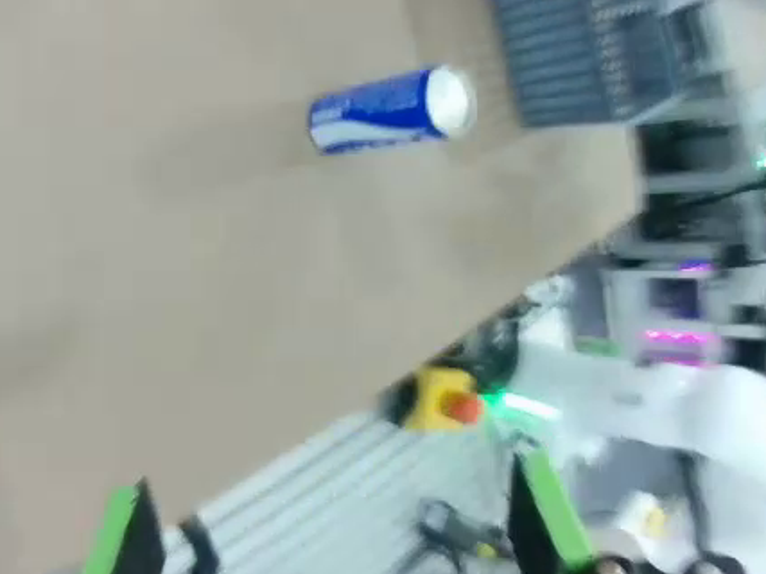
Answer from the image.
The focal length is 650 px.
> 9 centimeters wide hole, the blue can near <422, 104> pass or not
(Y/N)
Y
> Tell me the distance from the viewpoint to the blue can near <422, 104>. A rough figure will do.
42 centimeters
